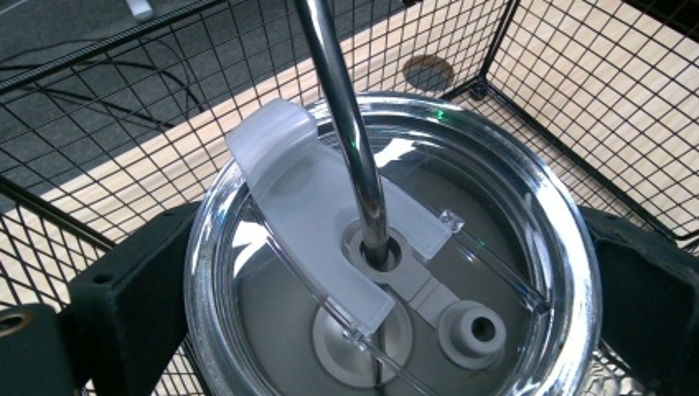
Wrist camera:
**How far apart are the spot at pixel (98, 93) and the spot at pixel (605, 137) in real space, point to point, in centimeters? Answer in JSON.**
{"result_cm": 140.9}

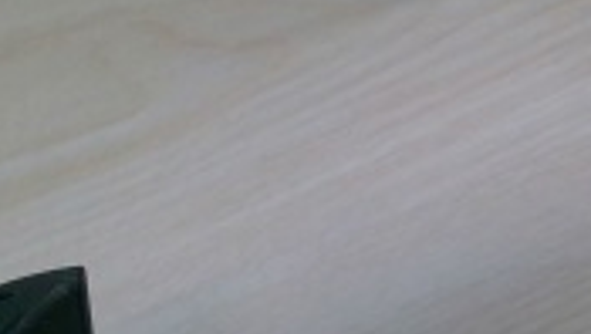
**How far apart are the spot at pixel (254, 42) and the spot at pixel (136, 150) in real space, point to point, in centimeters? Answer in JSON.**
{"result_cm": 4.2}

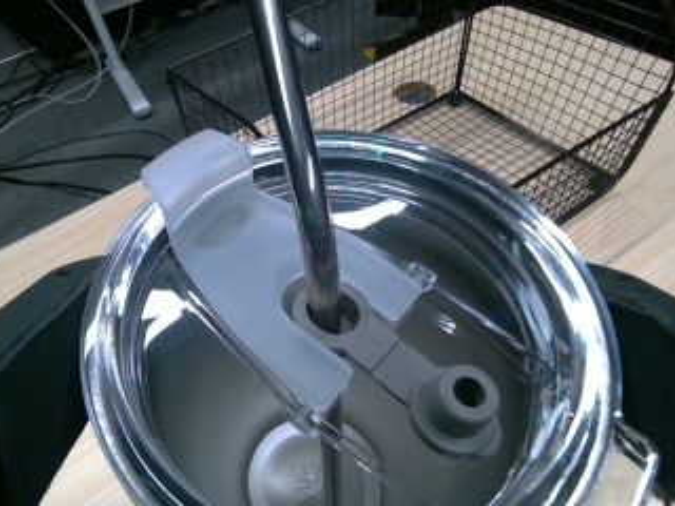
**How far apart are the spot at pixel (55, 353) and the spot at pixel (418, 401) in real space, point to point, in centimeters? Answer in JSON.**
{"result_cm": 5.6}

